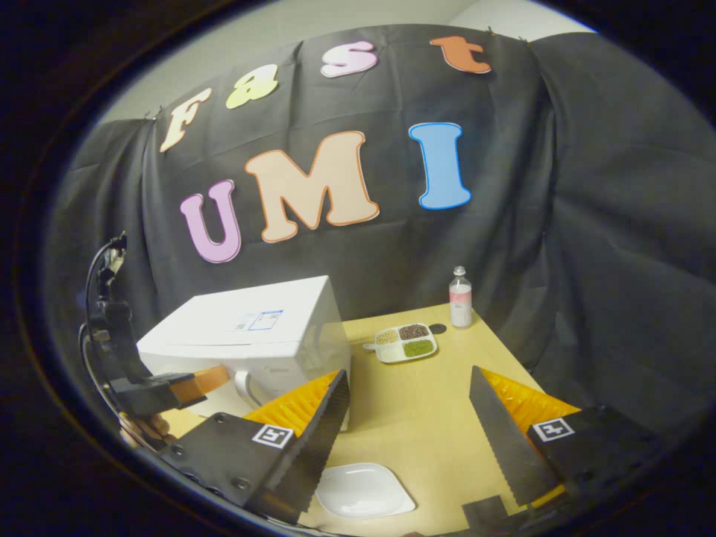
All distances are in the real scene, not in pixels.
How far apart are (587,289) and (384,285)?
662mm

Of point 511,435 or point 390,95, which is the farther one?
point 390,95

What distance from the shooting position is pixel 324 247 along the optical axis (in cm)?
68.8

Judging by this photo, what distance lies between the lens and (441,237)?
65.4cm

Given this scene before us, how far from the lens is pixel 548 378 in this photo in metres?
0.649

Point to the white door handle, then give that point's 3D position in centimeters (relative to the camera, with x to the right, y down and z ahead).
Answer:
[246, 389], at (-16.6, 18.5, 26.4)

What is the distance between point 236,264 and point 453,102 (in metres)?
0.891

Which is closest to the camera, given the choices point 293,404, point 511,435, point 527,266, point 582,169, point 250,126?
point 511,435

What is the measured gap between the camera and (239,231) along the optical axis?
0.695 m

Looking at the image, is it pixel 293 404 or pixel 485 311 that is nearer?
pixel 293 404

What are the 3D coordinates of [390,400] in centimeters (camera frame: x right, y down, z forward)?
(5.3, 30.3, 41.2)

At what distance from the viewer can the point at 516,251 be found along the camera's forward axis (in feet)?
2.109

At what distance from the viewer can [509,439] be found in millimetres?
56

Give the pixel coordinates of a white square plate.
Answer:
(363, 488)

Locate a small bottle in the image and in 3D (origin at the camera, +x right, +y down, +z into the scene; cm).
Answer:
[459,298], at (25.1, 8.6, 54.7)

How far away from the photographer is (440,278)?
696 mm

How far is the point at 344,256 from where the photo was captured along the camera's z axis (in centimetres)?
69.4

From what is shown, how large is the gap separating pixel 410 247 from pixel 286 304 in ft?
1.343

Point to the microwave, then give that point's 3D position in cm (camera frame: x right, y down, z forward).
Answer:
(262, 328), at (-15.1, 10.1, 33.6)

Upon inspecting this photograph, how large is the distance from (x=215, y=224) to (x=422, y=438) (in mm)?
876

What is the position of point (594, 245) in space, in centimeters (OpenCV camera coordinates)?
(66.6, -8.5, 42.4)
